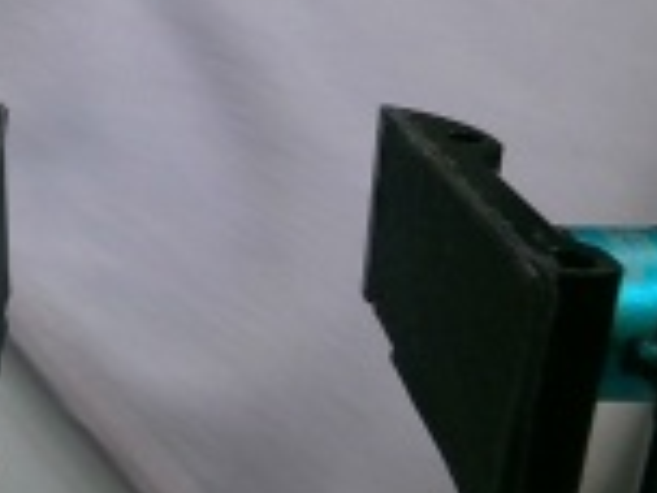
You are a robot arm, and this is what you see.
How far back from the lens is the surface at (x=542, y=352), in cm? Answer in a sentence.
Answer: In camera coordinates, the surface at (x=542, y=352) has a depth of 7.5 cm.
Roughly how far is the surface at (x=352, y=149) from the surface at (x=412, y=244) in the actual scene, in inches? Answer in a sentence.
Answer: The segment joining the surface at (x=352, y=149) and the surface at (x=412, y=244) has a length of 4.0 in.
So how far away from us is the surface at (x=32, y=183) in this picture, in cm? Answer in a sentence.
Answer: Looking through the camera, the surface at (x=32, y=183) is about 15.4 cm away.
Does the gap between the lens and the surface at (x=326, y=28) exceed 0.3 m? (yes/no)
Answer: No
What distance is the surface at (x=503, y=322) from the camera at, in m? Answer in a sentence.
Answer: The surface at (x=503, y=322) appears at a camera distance of 0.079 m.
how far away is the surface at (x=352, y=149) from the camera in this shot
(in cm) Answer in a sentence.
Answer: Along the camera's viewing axis, the surface at (x=352, y=149) is 19.5 cm out.
